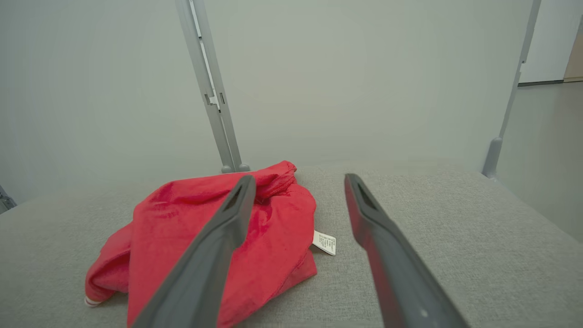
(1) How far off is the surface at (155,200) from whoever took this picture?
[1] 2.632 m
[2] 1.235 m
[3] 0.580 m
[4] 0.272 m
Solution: [4]
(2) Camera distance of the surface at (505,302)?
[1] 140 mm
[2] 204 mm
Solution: [2]
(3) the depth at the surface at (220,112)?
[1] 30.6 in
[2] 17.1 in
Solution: [1]
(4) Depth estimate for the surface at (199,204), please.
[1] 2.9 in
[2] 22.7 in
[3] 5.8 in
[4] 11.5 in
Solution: [4]
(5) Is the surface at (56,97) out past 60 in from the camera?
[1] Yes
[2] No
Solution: [2]
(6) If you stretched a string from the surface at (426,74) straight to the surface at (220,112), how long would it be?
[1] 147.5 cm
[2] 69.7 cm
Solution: [2]
